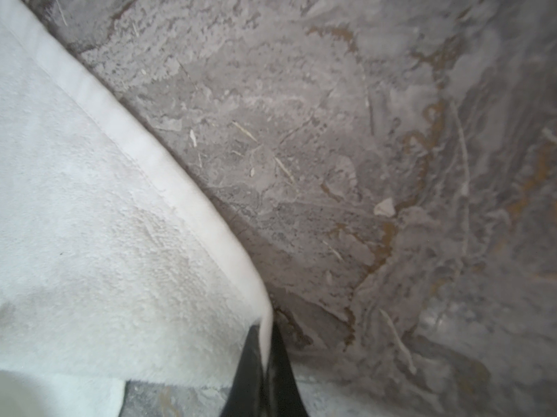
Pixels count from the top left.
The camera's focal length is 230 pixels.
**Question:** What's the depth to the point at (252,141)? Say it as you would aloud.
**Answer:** Nine centimetres.

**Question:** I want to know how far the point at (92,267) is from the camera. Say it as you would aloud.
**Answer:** Ten centimetres.

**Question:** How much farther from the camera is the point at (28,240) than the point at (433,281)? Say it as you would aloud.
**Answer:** Three centimetres.

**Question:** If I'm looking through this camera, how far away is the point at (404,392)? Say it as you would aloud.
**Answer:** Nine centimetres.

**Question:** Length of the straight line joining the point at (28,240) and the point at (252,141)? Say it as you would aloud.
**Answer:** Thirteen centimetres.

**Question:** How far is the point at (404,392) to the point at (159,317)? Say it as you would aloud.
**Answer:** Ten centimetres.

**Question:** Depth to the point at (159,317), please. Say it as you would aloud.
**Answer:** Ten centimetres.

